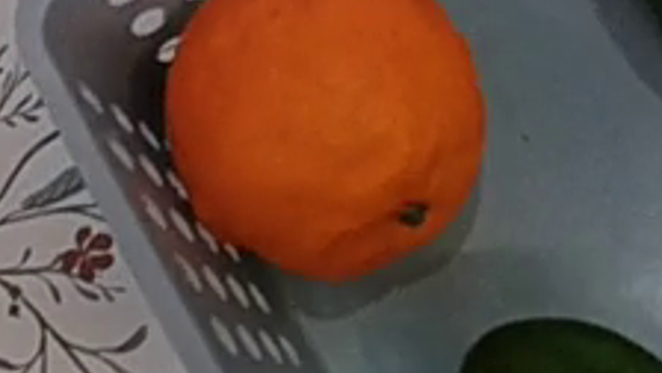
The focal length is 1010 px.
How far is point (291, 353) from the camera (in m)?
0.236
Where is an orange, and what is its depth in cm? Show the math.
Pixel: (323, 113)
Endpoints: (169, 154), (477, 70)
Span in the image = √((477 - 169)² + (154 - 70)²) = 319 px
Physical span ≈ 6.9 cm
Distance from the camera = focal length · physical span / span in the image = 1010 · 6.9 / 319 = 21.8 cm
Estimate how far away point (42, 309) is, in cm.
27.5
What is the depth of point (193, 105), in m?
0.211
